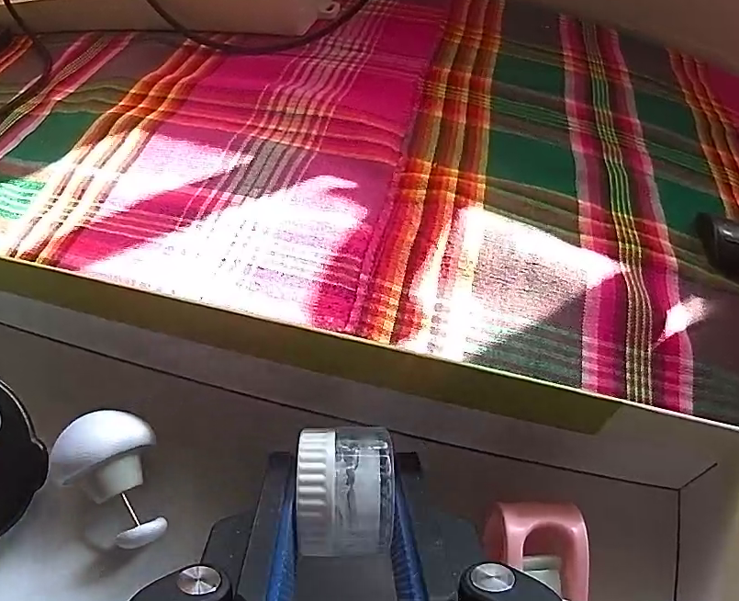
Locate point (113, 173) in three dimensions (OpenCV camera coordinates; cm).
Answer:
(-9.5, -4.9, 19.2)

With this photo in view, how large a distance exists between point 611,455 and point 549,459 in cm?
1.5

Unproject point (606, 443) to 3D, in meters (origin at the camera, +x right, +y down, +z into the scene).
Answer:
(0.054, 0.032, 0.117)

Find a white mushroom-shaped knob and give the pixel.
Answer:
(108, 452)

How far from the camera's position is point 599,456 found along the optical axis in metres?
0.122

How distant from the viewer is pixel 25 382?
0.445 feet

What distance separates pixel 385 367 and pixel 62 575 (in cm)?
9.0

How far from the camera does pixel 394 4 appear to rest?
304 mm

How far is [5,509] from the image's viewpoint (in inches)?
4.15

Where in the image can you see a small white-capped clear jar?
(341, 492)

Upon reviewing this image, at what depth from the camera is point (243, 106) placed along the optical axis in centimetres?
22.3

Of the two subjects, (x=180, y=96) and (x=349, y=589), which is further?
(x=180, y=96)

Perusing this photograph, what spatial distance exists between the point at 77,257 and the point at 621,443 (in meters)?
0.167

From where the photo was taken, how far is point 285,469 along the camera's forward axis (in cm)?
10.9

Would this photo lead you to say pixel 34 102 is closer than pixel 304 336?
No

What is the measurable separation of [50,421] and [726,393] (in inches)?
7.88

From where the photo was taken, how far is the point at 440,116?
22.8 cm

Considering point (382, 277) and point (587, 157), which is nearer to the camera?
point (382, 277)

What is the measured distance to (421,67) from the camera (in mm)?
255
